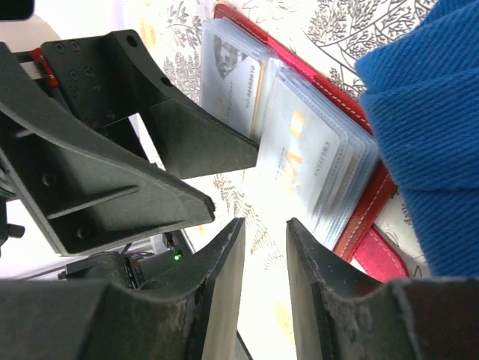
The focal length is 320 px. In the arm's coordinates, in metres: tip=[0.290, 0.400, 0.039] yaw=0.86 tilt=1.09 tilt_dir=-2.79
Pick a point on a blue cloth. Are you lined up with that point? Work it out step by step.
Blue cloth: at (471, 97)
Going straight down, the gripper lands at: (307, 209)
Offset right in the image ≈ 0.077 m
Offset up in the image ≈ 0.067 m
Image right, in the arm's axes = (cos(yaw), sin(yaw)) = (cos(0.86), sin(0.86)) = (0.652, 0.758)
Image up, in the arm's axes = (-sin(yaw), cos(yaw)) = (-0.758, 0.652)
Move = offset right × image right + offset up × image up = 0.077 × (0.652, 0.758) + 0.067 × (-0.758, 0.652) = (-0.001, 0.102) m
Target = tip + move = (0.290, 0.400) + (-0.001, 0.102) = (0.289, 0.502) m
Distance to move = √((-0.001)² + 0.102²) = 0.102 m
Lined up (within 0.02 m)? 0.102 ≥ 0.02, so no
